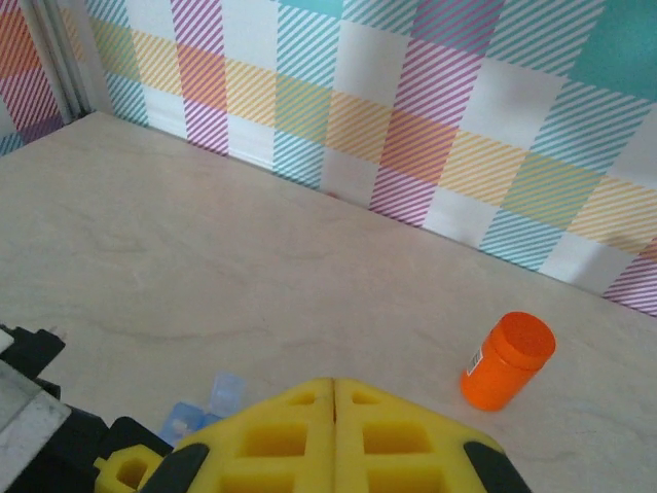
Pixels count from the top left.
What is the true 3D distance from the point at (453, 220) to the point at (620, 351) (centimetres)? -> 26.1 centimetres
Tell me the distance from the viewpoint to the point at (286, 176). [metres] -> 0.676 metres
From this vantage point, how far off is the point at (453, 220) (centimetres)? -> 59.1 centimetres
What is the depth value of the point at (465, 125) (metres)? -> 0.505 metres
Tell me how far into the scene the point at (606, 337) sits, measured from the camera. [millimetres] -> 511 millimetres
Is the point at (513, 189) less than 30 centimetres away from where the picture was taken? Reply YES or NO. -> NO
